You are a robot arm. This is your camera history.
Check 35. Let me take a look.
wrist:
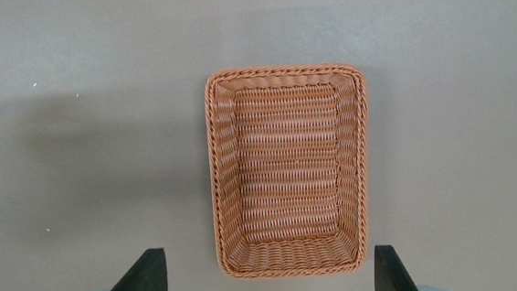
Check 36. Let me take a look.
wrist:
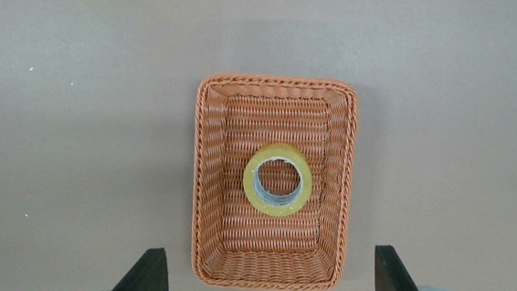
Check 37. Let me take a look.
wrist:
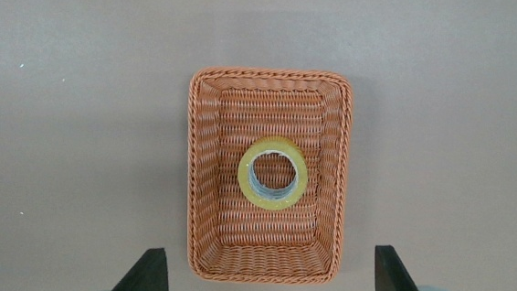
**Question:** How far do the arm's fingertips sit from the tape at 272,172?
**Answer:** ~43.6 cm

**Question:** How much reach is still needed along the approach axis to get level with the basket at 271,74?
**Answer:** ~38.4 cm

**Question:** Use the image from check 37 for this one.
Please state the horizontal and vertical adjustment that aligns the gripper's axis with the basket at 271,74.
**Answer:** left 2.1 cm; up 9.1 cm

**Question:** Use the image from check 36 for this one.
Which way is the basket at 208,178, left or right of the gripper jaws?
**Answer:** left

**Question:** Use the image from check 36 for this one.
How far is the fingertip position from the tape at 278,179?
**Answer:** ~44.1 cm

